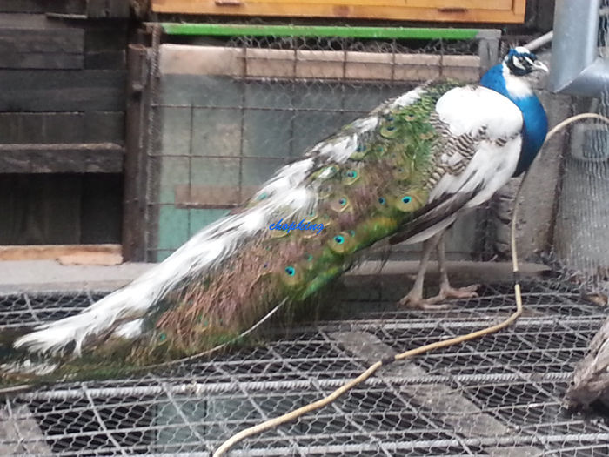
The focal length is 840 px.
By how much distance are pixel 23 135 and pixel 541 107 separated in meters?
1.63

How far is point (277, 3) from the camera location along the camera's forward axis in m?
2.67

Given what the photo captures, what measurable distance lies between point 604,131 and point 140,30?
1462 mm

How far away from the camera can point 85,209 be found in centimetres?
289

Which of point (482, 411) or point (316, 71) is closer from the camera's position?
point (482, 411)

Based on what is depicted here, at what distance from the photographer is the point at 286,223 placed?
83.3 inches

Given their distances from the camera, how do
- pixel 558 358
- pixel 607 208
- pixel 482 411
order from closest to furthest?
pixel 482 411 → pixel 558 358 → pixel 607 208

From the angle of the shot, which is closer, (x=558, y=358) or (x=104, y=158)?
(x=558, y=358)

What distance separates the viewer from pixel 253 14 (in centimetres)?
267

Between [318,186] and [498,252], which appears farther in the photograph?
[498,252]

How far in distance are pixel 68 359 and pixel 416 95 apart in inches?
47.9

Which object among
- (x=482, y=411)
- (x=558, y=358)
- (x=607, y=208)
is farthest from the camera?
(x=607, y=208)

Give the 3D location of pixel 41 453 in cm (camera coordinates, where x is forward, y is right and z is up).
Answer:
(141, -44, -38)

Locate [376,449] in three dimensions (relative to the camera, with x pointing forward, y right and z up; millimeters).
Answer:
(1460, 125, -385)

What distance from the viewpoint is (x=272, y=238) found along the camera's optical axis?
208 centimetres

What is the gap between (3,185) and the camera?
2826mm

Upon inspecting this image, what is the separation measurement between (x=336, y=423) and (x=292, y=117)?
1.12m

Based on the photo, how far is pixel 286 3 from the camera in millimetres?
2668

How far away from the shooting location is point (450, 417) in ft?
5.41

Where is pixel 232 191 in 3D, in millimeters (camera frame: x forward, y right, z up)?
(2695, -231, 120)

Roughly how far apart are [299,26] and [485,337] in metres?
1.17

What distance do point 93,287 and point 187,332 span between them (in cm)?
62

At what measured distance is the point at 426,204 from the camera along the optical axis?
2.23 meters
